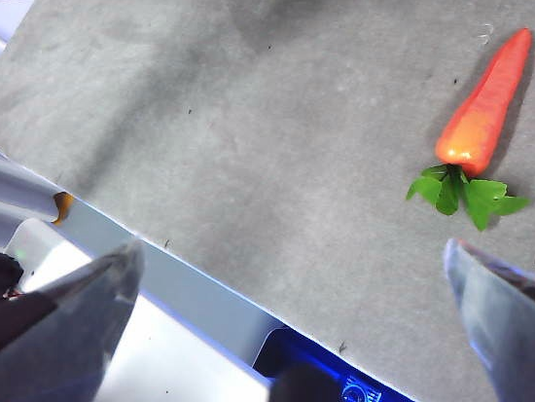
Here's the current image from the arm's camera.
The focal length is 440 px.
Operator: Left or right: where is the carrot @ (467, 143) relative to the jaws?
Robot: right
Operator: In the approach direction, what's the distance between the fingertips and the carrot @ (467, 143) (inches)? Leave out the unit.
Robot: 8.0
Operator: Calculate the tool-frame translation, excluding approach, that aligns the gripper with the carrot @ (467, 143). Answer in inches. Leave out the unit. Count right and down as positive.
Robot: 5.1, 1.3
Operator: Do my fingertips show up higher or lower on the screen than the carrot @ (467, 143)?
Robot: lower
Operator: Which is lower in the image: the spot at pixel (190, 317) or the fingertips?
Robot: the spot at pixel (190, 317)
